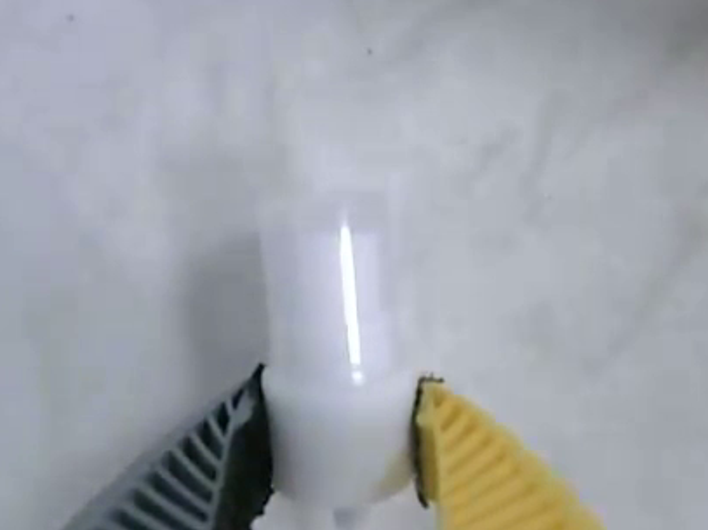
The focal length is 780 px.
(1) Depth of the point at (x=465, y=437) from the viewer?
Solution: 10.9 cm
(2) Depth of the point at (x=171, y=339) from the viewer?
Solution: 12.9 cm
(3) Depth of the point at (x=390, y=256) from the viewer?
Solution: 13.1 cm
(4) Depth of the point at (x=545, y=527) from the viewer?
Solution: 9.1 cm
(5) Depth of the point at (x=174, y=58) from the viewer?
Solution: 12.7 cm
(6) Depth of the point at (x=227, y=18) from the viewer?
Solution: 12.8 cm
